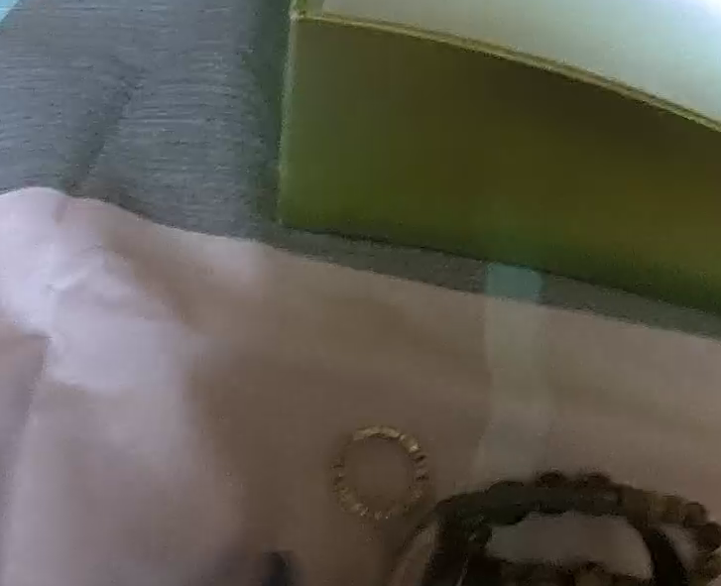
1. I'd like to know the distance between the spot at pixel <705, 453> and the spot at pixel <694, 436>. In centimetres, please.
0.6
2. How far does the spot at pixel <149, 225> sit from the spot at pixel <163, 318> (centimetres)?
2.8
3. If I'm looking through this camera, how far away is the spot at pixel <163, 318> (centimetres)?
14.3
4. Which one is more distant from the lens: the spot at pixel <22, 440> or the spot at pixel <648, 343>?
spot at pixel <648, 343>
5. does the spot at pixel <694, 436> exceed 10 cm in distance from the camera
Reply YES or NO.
YES.
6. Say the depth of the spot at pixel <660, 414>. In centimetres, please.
15.3
